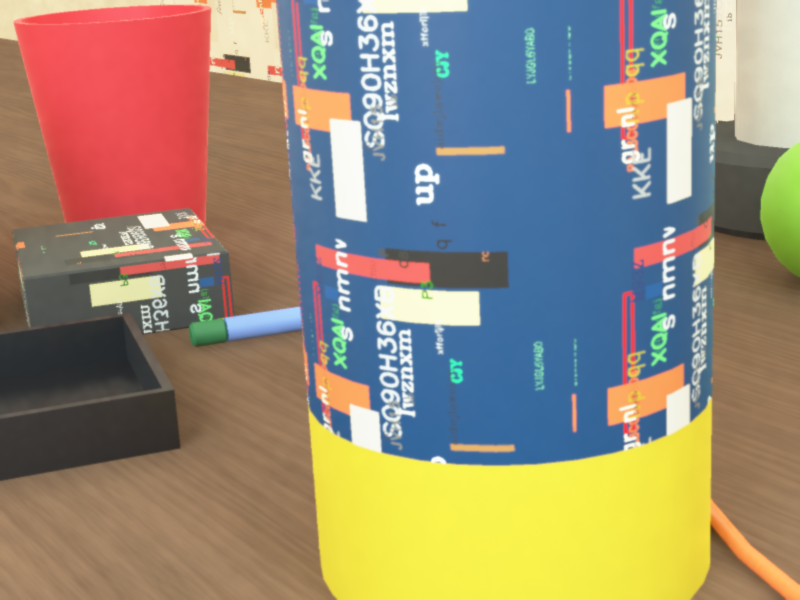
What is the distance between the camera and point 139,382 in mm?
425

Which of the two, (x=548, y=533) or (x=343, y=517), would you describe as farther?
(x=343, y=517)

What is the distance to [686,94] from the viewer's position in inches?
9.97

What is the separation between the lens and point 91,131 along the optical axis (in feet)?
1.822

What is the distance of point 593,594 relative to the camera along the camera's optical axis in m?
0.268

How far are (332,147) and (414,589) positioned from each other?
9.0 centimetres

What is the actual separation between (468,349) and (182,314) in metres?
0.248

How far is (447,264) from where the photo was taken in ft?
0.816

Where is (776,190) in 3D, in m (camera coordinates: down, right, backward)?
(-0.038, 0.132, -0.478)

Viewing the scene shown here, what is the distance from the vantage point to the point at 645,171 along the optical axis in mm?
249

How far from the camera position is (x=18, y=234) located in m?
0.526

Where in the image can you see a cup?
(122,106)

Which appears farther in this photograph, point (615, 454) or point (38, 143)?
point (38, 143)

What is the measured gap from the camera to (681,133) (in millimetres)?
254

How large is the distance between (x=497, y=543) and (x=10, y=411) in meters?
0.198

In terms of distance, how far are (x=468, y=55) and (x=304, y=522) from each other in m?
0.139

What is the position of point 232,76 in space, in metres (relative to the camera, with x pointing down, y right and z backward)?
(-0.192, -0.144, -1.172)
